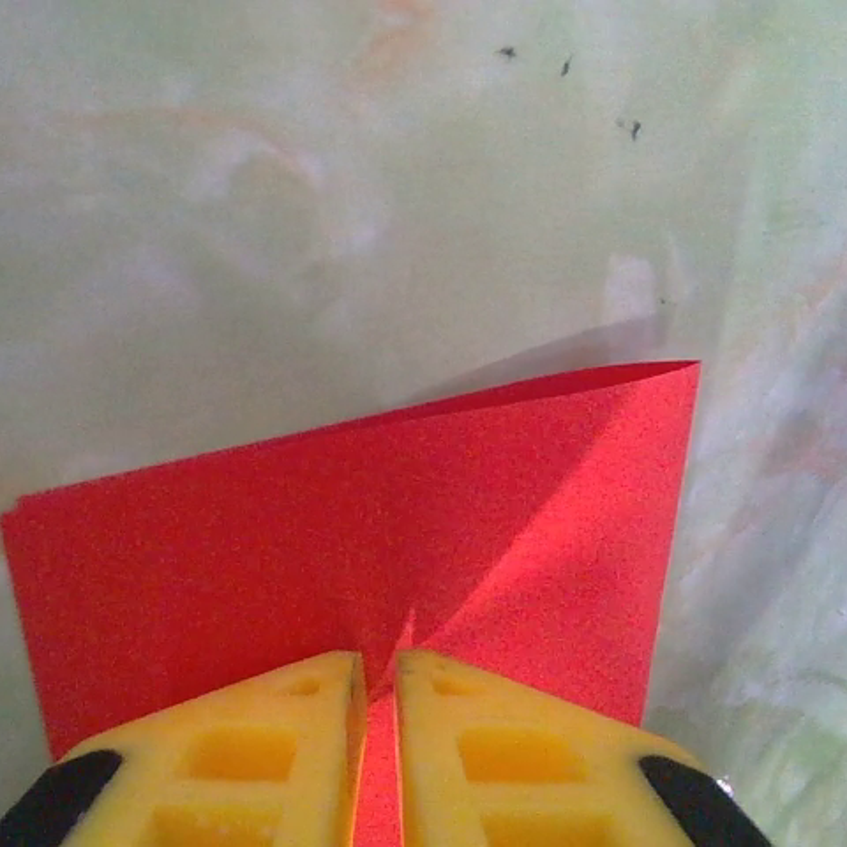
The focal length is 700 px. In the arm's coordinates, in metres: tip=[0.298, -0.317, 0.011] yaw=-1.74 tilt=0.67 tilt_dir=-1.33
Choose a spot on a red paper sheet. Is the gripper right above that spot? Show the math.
Red paper sheet: pixel (486, 528)
Where the gripper would land: (375, 639)
Offset right in the image ≈ 0.016 m
Offset up in the image ≈ 0.013 m
Image right, in the arm's axes = (cos(yaw), sin(yaw)) = (cos(-1.74), sin(-1.74)) = (-0.168, -0.986)
Image up, in the arm's axes = (-sin(yaw), cos(yaw)) = (0.986, -0.168)
Move = offset right × image right + offset up × image up = 0.016 × (-0.168, -0.986) + 0.013 × (0.986, -0.168) = (0.010, -0.018) m
New position = tip + move = (0.298, -0.317) + (0.010, -0.018) = (0.308, -0.335) m
Distance to move = √(0.010² + (-0.018)²) = 0.021 m
Lined up (within 0.02 m)? 0.021 ≥ 0.02, so no
